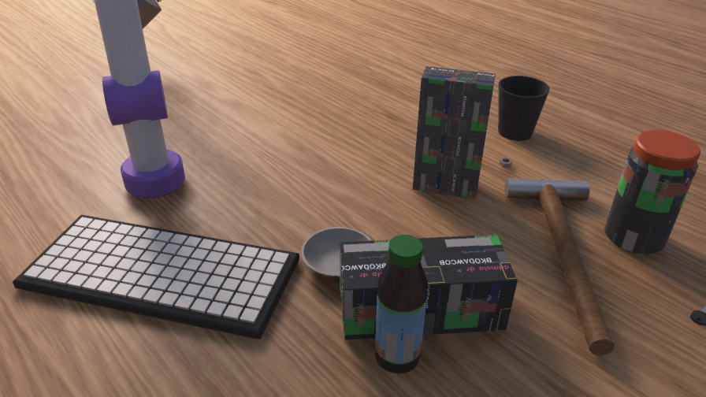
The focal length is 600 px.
Is the box at (455, 284) nearer the camera than the spot at (119, 32), or is it the reverse? the box at (455, 284)
From the camera, how far is the cup at (518, 108)? Roughly is fine. 92 centimeters
The spot at (674, 71) vs the spot at (213, 305): how much deeper into the scene is the first? Roughly is fine. 54 centimeters
